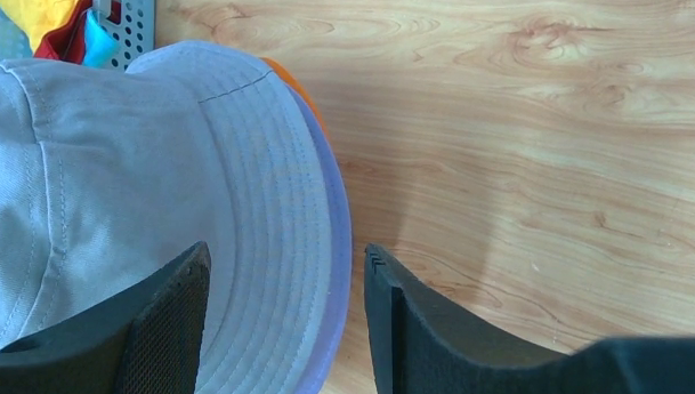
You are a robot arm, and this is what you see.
Operator: Which is farther away in this picture, the spot at column 683, row 159 or the spot at column 284, row 340?
Robot: The spot at column 683, row 159
Operator: In the actual world, the spot at column 493, row 21 is how far from the spot at column 358, row 372?
Robot: About 26.8 centimetres
Operator: What is the distance between the camera and the spot at column 358, row 372?
Robot: About 35.8 centimetres
Operator: What's the as-the-crow-flies distance from the spot at column 256, row 163 to the spot at column 683, row 159?
Robot: About 23.5 centimetres
Operator: Determine the distance from the spot at column 331, row 311 to the spot at column 681, row 14.
Robot: About 26.3 centimetres
